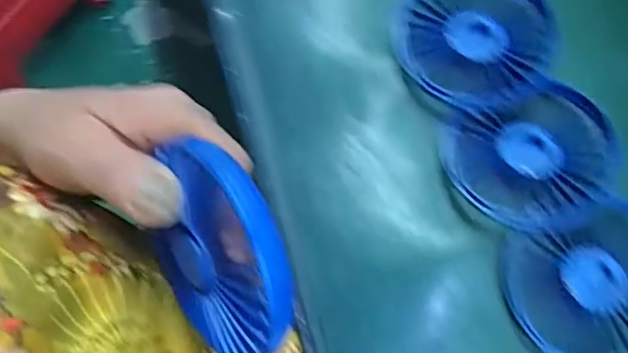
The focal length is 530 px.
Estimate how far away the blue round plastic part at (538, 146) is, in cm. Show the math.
Edges: (453, 189), (613, 127)
Actual size ≈ 9.2 cm
Size in pixels = √((613 − 453)² + (189 − 127)²) = 172 px
Distance = focal length × actual size / size in pixels = 530 × 9.2 / 172 = 28.3 cm
